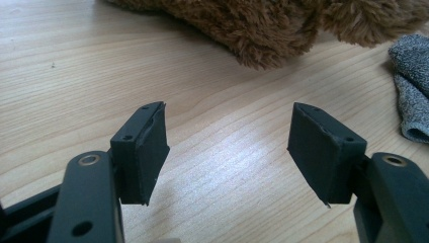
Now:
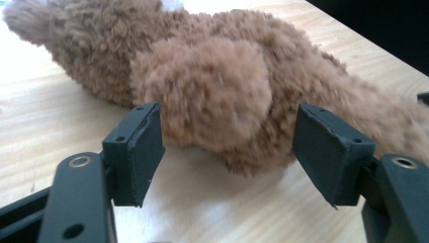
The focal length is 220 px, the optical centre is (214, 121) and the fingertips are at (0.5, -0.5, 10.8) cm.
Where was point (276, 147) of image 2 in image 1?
[288, 18]
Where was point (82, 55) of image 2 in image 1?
out of view
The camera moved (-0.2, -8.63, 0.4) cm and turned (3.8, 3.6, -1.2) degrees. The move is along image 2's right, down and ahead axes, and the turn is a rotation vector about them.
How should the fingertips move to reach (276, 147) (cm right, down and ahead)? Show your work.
Match in image 1: (288, 18)
Lens distortion: small
Corrected for the turn = (288, 18) rotated by (-3.8, -3.6, 1.2) degrees = (273, 38)
Parallax in y = 38 − 147 = -109 px
Pixels from centre = 38 − 121 = -83 px
Depth = (focal length × move down − pixels from centre × move ahead) ÷ parallax = (220 × (-8.63) − (-83) × 0.4) ÷ (-109) = (-1898.6 − (-33.2)) ÷ (-109) = -1865.4 ÷ (-109) = 17.1 cm
Right of the camera = (x − centre x) × depth ÷ focal length = (276 − 214) × 17.1 ÷ 220 = 4.8 cm
Down from the camera = (y − centre y) × depth ÷ focal length = (147 − 121) × 17.1 ÷ 220 = 2.0 cm
Offset = (right, down, depth) − fingertips = (4.8, 2.0, 17.1) − (0.5, -0.5, 10.8) = (4.3, 2.5, 6.3) cm
Between the fingers? no
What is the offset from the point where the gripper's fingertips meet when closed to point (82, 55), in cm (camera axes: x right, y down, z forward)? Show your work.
Match in image 1: out of view, so can't triangulate
Estimated depth ≈ 18.8 cm
Right of the camera = (x − centre x) × depth ÷ focal length = (82 − 214) × 18.8 ÷ 220 = -11.3 cm
Down from the camera = (y − centre y) × depth ÷ focal length = (55 − 121) × 18.8 ÷ 220 = -5.6 cm
Offset = (right, down, depth) − fingertips = (-11.3, -5.6, 18.8) − (0.5, -0.5, 10.8) = (-11.8, -5.1, 8.0) cm
Between the fingers? no
